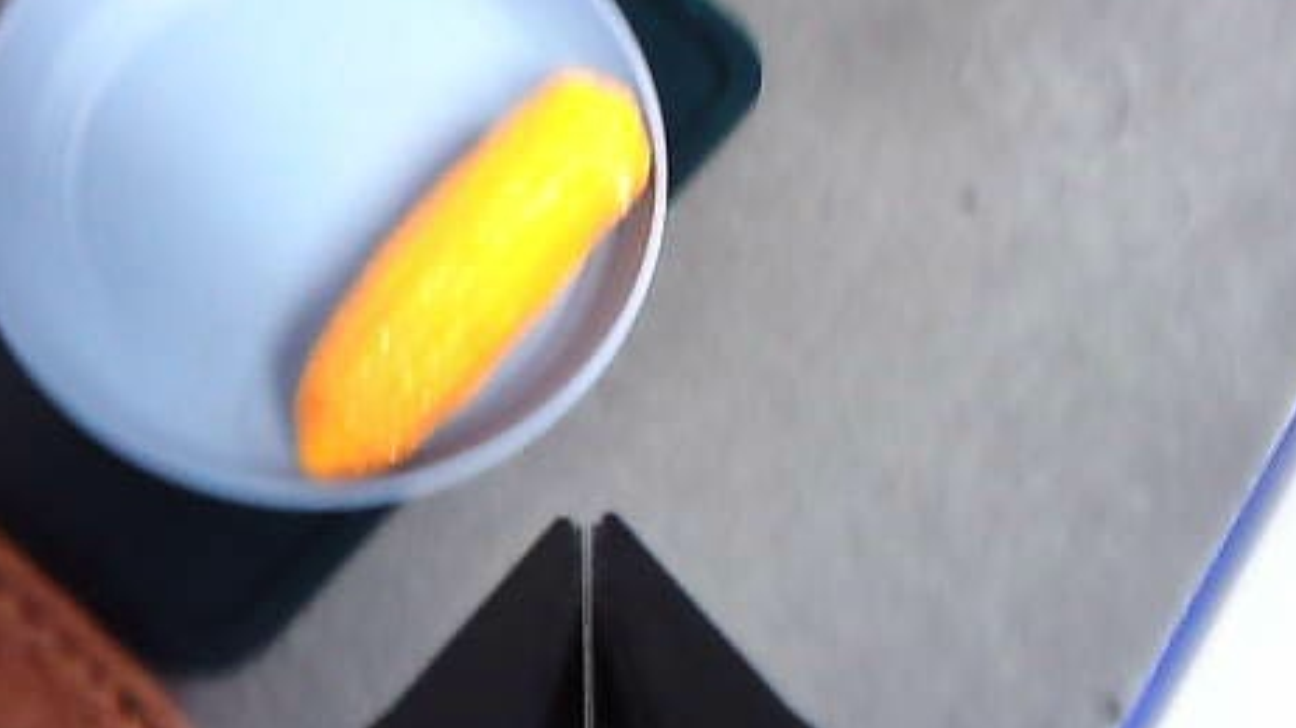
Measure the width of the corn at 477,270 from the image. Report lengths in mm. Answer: 48 millimeters
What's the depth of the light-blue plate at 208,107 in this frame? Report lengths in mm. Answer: 404 millimeters
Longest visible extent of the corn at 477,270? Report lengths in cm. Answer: 14.3 centimeters
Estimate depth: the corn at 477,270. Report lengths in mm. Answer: 352 millimeters
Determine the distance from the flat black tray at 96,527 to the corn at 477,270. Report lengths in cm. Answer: 12.7 centimeters
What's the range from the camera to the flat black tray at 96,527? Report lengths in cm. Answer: 35.3 centimeters
